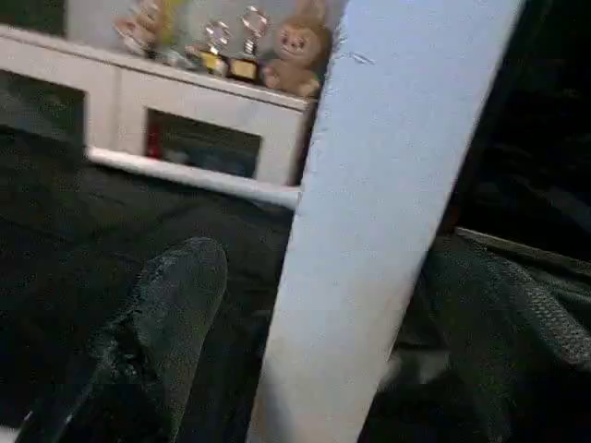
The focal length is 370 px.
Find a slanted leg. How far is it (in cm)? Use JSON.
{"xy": [388, 185], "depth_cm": 8.7}
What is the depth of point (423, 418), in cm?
29.9
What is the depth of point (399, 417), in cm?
29.3
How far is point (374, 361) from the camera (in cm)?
10.2
